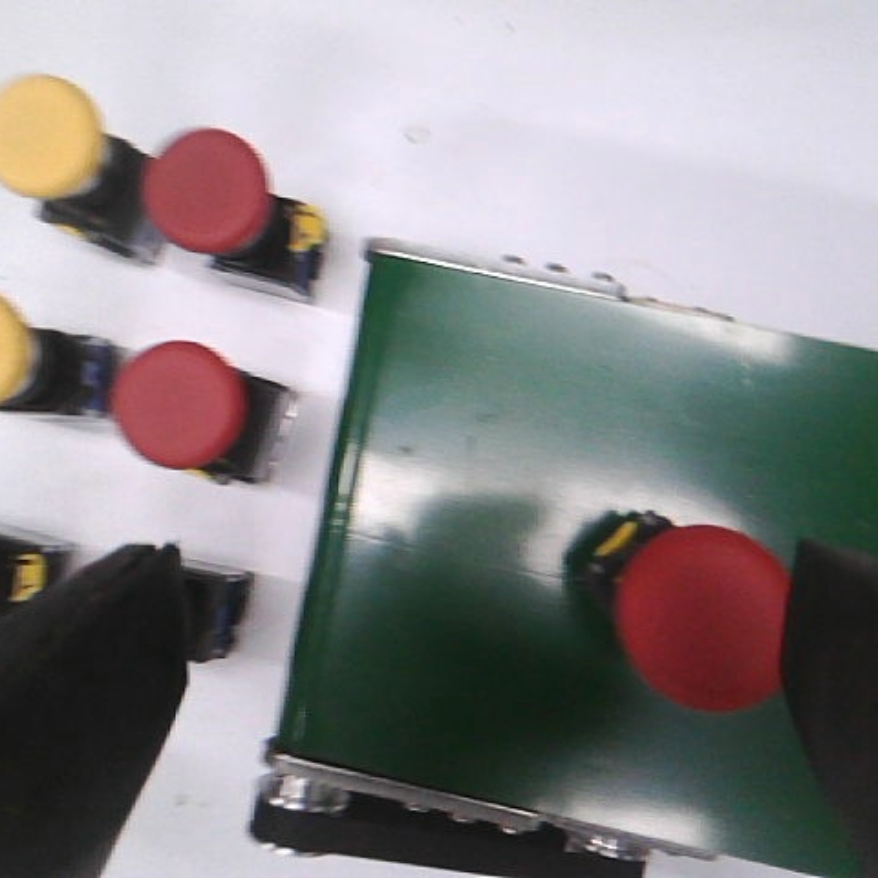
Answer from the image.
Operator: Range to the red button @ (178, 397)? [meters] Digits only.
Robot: 0.261
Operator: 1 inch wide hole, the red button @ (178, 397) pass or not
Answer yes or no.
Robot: no
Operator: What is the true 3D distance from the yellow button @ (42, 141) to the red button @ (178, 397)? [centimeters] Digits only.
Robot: 8.8
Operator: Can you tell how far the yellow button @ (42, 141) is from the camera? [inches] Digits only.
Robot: 10.6
